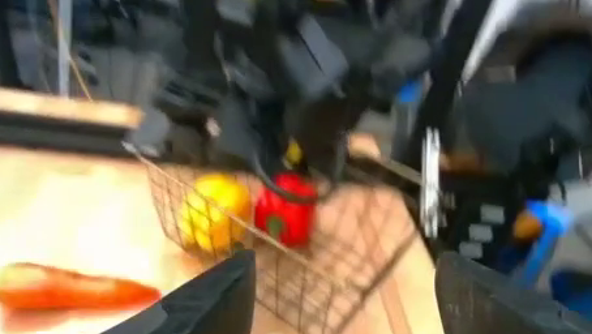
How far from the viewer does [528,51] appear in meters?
1.190

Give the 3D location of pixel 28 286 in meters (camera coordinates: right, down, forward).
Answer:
(-0.248, 0.111, 0.390)

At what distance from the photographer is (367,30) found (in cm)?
30.5

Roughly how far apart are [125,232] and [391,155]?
0.463 meters

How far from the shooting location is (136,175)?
63.1 centimetres

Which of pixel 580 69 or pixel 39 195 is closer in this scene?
pixel 39 195

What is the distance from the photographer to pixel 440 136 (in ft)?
2.189

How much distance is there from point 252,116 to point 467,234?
562 mm

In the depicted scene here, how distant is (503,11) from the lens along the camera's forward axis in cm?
145.7

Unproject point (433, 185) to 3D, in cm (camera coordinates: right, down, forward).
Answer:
(20.5, 2.8, 62.0)

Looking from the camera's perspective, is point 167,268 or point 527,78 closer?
point 167,268

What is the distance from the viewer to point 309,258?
0.540 meters

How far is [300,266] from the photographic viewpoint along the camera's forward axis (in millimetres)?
527

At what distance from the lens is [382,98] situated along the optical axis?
0.306 m

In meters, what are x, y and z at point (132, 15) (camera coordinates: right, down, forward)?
(-0.385, -0.357, 1.032)

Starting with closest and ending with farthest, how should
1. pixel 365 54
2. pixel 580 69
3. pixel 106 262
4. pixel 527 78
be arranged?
pixel 365 54 → pixel 106 262 → pixel 580 69 → pixel 527 78

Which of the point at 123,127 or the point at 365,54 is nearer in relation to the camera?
the point at 365,54

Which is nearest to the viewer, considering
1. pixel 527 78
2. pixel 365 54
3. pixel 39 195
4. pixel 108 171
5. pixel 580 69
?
pixel 365 54

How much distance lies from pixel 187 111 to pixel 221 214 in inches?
5.33

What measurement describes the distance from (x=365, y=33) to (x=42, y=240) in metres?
0.431

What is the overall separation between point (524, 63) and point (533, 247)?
0.542 metres

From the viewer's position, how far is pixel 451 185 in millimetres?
748

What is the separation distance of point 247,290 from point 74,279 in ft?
1.266
